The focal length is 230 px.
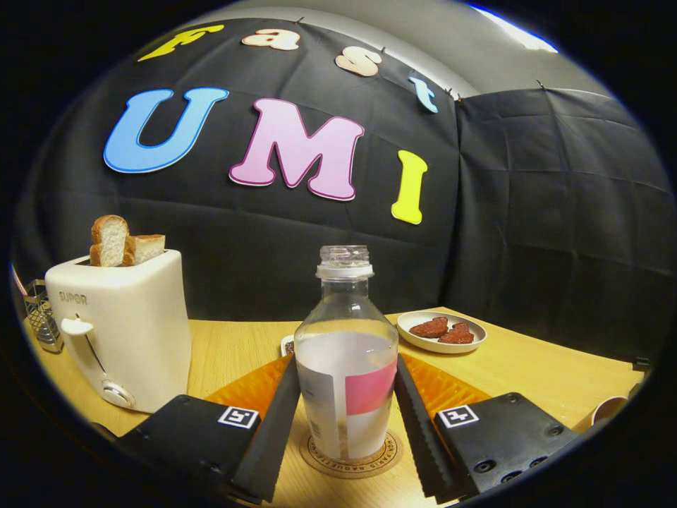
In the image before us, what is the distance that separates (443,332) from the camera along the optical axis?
429mm

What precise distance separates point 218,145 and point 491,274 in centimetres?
111.1

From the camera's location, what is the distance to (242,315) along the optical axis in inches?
19.11

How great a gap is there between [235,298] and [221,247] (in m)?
0.13

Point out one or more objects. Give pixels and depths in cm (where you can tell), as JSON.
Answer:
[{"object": "orange mat", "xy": [247, 386], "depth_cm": 9.6}, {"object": "white plate", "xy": [441, 331], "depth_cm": 42.5}, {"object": "brown cup", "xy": [610, 407]}, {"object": "white toaster", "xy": [123, 328]}, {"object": "wire mesh holder", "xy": [42, 314]}, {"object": "clear plastic bottle", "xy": [345, 318]}]

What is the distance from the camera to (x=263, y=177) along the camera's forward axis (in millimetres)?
485

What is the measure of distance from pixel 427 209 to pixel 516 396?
0.88m

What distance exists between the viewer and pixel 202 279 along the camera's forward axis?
1.408ft

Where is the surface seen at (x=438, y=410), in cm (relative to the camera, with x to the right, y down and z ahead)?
(4.2, 7.6, 7.0)

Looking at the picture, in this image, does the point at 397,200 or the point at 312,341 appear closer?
the point at 312,341

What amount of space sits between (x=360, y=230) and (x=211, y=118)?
1.759 ft

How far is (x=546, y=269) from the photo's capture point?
66.2cm

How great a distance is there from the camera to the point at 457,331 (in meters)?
0.42

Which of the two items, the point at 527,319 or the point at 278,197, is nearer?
the point at 278,197

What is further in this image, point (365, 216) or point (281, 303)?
point (365, 216)

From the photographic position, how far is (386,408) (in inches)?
4.36

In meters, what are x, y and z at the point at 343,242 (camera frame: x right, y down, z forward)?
(0.012, -0.036, 0.628)

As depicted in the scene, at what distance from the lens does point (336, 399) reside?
0.333ft
